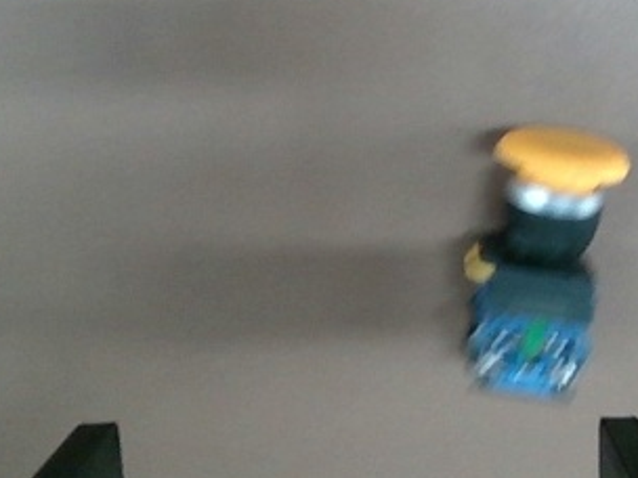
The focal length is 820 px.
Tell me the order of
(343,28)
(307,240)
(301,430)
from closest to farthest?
1. (343,28)
2. (307,240)
3. (301,430)

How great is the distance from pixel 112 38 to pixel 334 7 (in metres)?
0.07

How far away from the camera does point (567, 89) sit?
237mm

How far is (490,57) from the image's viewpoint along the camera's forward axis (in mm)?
237

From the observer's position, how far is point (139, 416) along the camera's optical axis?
0.944 ft

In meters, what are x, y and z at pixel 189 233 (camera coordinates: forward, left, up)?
(0.265, 0.040, 0.002)

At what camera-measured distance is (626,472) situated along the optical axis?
0.13 metres

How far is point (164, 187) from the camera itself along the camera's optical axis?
0.856ft

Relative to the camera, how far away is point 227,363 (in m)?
0.28

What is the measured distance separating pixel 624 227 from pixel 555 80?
52mm

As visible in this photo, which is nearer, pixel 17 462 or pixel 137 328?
pixel 137 328

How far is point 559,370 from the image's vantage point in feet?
0.77

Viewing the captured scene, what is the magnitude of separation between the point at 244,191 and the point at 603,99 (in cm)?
11.5

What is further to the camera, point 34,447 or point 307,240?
point 34,447

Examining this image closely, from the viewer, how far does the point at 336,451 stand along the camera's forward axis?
28.4 centimetres

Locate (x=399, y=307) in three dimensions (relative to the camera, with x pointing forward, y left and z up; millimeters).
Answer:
(265, -26, -22)

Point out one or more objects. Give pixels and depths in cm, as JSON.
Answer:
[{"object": "button", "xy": [548, 265], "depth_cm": 23.8}]
